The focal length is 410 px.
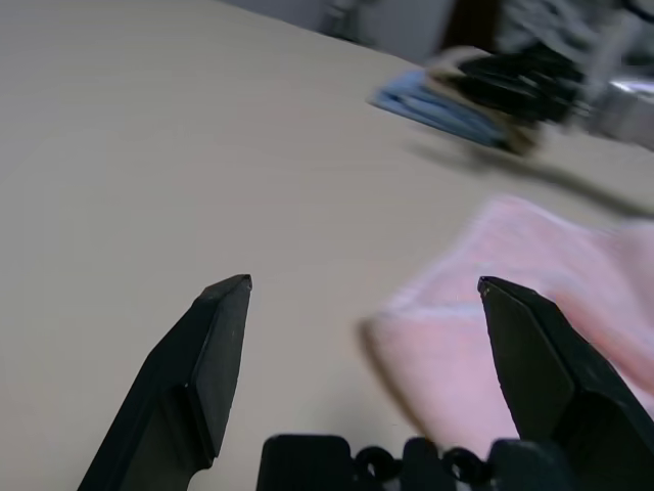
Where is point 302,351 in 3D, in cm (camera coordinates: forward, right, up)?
(20.7, -1.2, -5.2)

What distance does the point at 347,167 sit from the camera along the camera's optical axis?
393 millimetres

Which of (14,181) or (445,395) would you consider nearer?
(445,395)

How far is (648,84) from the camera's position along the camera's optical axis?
36.7cm

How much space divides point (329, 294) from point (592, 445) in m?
0.176

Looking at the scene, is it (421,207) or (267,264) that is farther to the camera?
(421,207)

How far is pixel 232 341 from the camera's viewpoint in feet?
0.338

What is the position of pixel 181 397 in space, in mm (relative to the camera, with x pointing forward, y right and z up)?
(74, -27, -27)

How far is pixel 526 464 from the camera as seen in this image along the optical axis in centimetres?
5.7

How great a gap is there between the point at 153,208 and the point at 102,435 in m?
0.167

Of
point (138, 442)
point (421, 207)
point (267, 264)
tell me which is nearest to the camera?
point (138, 442)

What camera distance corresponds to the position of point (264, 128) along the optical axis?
17.08 inches

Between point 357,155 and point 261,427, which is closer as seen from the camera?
point 261,427

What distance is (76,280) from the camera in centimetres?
22.2

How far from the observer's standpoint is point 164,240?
26.0 cm

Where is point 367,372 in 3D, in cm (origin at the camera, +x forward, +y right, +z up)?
(20.2, 2.0, -6.1)

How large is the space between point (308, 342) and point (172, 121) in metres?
0.306

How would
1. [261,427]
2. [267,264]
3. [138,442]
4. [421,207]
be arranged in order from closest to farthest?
1. [138,442]
2. [261,427]
3. [267,264]
4. [421,207]

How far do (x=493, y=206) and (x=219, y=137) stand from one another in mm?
273

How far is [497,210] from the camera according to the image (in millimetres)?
373

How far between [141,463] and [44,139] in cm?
36.7

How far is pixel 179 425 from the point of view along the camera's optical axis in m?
0.076
